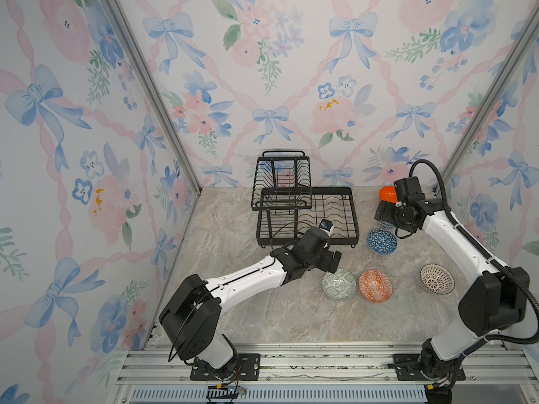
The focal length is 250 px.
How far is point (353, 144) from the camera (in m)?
1.076
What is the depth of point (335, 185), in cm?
125.8
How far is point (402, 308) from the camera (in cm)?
87.3
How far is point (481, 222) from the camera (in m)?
0.968
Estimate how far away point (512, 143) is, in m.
0.824
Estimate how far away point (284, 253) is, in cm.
61.9
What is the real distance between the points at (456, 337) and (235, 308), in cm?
65.6
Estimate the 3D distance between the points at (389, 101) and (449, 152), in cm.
39.6
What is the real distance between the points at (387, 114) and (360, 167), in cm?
26.3
